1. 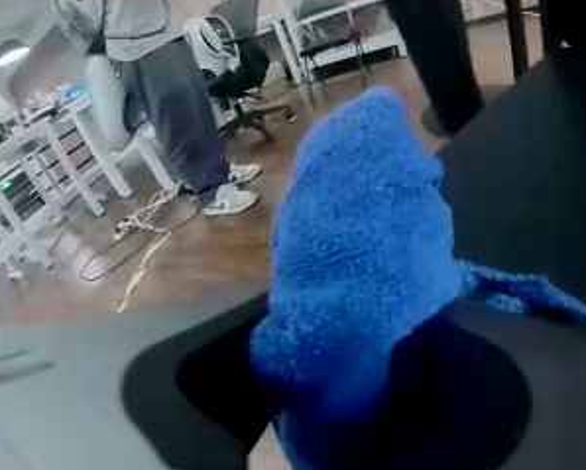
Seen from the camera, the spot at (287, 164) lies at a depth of 60.1 inches.
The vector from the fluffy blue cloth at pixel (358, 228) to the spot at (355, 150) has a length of 0.9 inches.
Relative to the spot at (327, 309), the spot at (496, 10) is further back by 71.7 inches.
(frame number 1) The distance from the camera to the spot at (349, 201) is 3.2 inches.
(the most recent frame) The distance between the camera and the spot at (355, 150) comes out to 3.2 inches.
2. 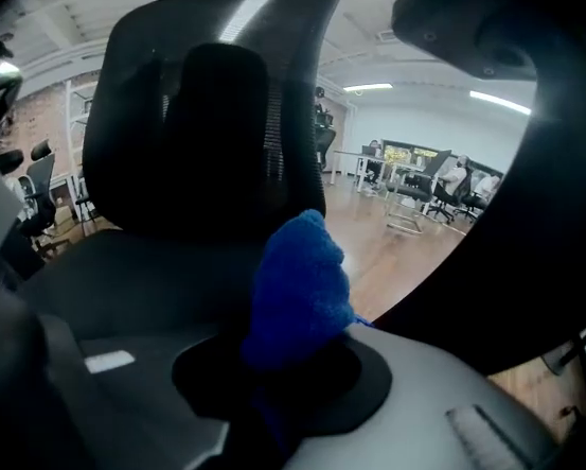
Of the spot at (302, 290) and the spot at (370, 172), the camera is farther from the spot at (370, 172).
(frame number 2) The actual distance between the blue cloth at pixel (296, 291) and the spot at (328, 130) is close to 96.4 inches.
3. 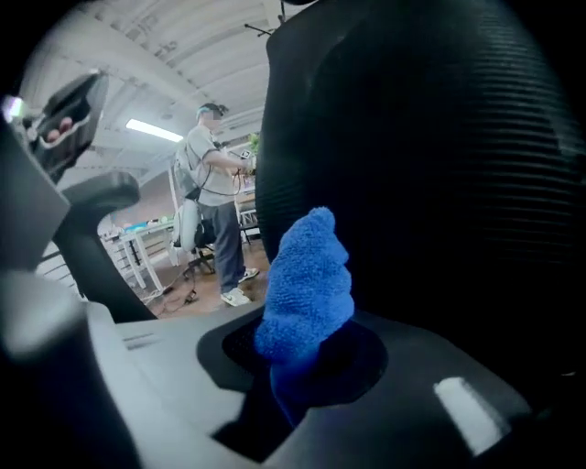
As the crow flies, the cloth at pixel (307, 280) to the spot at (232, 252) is 40.5 inches.
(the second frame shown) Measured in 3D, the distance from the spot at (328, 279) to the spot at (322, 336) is 1.1 inches.
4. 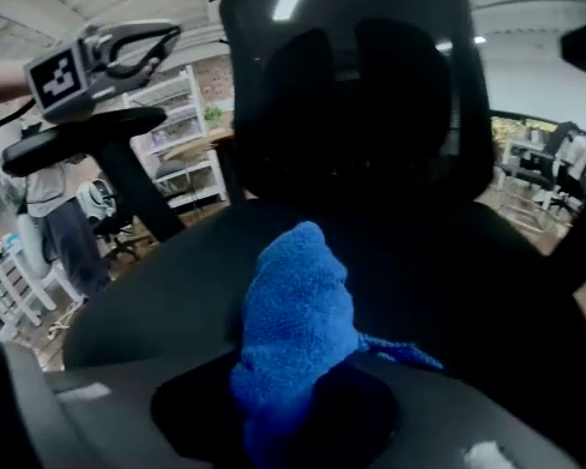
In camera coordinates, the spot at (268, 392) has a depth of 2.3 inches.
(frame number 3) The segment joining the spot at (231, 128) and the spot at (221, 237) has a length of 121.3 inches.
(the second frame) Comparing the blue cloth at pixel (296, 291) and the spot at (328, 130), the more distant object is the spot at (328, 130).
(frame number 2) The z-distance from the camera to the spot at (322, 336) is 2.8 inches.
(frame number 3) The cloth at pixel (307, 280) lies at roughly 2.6 inches from the camera.
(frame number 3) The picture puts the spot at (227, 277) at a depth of 38.2 inches.
